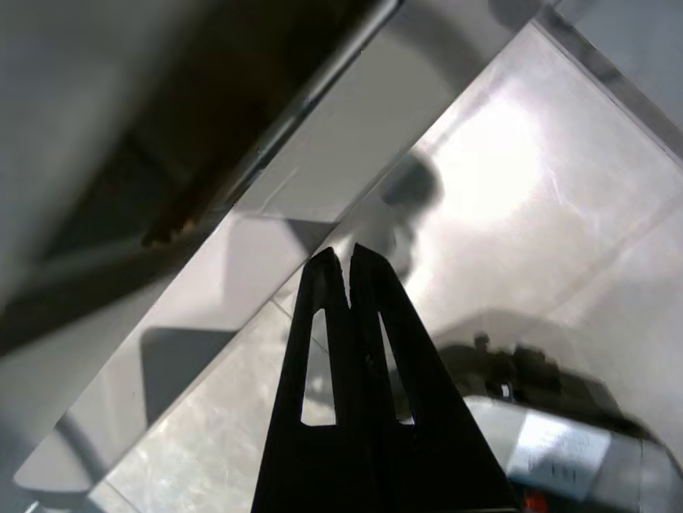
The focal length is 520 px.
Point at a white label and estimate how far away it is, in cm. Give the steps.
Pixel: (554, 461)
Edges: (516, 441), (599, 467)
Size in pixels = √((599 - 516)² + (467 - 441)²) = 87 px
Physical size ≈ 10.6 cm
Depth = focal length × physical size / size in pixels = 520 × 10.6 / 87 = 63.4 cm
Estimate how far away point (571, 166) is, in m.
0.783
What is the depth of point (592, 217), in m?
0.794
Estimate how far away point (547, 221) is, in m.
0.811
